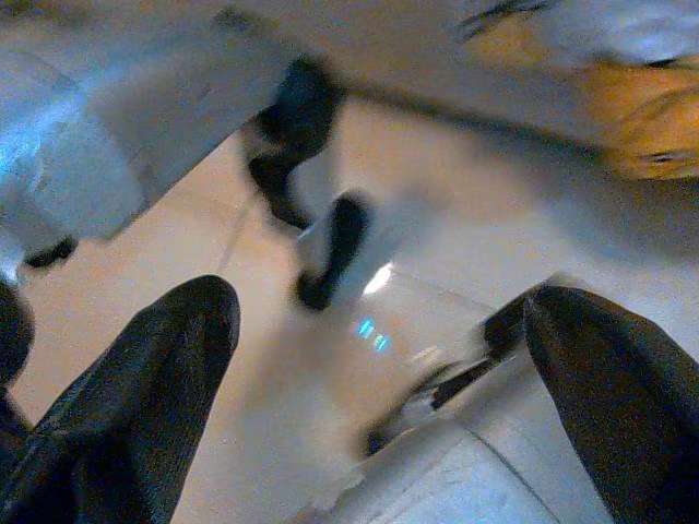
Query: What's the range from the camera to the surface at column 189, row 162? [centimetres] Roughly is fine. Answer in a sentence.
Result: The range from the camera to the surface at column 189, row 162 is 28 cm.
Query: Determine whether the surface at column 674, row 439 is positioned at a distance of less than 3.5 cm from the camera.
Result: no
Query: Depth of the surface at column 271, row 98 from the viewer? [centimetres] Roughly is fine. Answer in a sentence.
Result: The surface at column 271, row 98 lies at roughly 34 cm from the camera.
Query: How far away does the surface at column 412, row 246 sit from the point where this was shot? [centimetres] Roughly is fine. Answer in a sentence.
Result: The distance between the lens and the surface at column 412, row 246 is 68 cm.
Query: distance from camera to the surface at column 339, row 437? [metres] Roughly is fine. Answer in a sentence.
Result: The surface at column 339, row 437 appears at a camera distance of 0.63 m.
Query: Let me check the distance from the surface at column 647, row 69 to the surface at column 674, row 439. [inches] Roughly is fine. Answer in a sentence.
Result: A straight line from the surface at column 647, row 69 to the surface at column 674, row 439 would be 15 in long.
